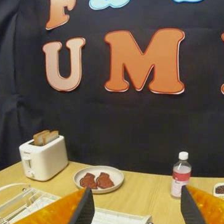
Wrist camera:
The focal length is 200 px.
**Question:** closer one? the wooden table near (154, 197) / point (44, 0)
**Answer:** It looks like the wooden table near (154, 197) is nearer.

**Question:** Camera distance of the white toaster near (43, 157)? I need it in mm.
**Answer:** The camera is 714 mm from the white toaster near (43, 157).

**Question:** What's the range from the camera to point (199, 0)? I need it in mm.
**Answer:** I'd estimate 622 mm.

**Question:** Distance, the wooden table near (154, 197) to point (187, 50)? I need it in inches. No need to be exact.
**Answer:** Approximately 24 in.

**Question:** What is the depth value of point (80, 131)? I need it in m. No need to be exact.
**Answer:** Point (80, 131) sits about 0.99 m away.

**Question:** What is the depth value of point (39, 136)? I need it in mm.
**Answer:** Roughly 769 mm from the viewpoint.

